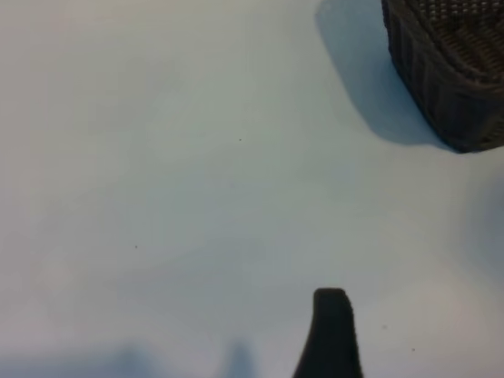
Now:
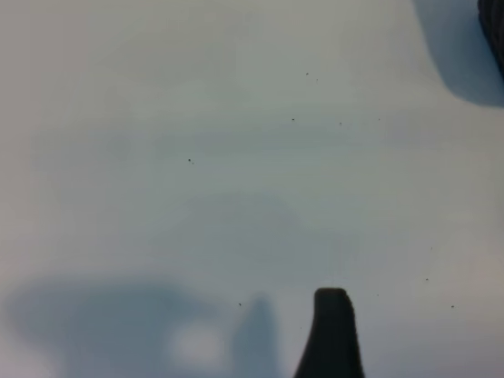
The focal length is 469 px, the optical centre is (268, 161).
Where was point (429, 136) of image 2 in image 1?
[367, 183]
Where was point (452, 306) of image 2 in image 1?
[415, 349]
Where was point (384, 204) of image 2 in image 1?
[337, 258]
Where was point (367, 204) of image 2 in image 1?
[320, 261]
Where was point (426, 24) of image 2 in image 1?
[347, 75]
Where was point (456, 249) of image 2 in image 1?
[409, 290]
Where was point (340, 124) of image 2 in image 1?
[283, 184]
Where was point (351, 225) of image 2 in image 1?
[309, 285]
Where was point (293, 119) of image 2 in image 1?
[238, 187]
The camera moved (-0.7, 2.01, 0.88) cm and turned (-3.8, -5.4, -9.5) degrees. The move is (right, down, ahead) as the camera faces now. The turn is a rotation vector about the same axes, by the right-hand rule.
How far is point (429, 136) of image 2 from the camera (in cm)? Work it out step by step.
In image 1: (367, 183)
Lens distortion: small
Corrected for the turn = (367, 183) rotated by (3.8, 5.4, 9.5) degrees = (411, 172)
Parallax in y = 172 - 136 = 36 px
Pixels from centre = 172 - 161 = 11 px
Depth = (focal length × move down - pixels from centre × move ahead) / parallax = (469 × 2.01 - 11 × 0.88) / 36 = (942.69 - 9.68) / 36 = 933.01 / 36 = 25.9 cm
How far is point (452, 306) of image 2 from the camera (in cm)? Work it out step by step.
In image 1: (415, 349)
Lens distortion: small
Corrected for the turn = (415, 349) rotated by (3.8, 5.4, 9.5) degrees = (429, 344)
Parallax in y = 344 - 306 = 38 px
Pixels from centre = 344 - 161 = 183 px
Depth = (focal length × move down - pixels from centre × move ahead) / parallax = (469 × 2.01 - 183 × 0.88) / 38 = (942.69 - 161.04) / 38 = 781.65 / 38 = 20.6 cm
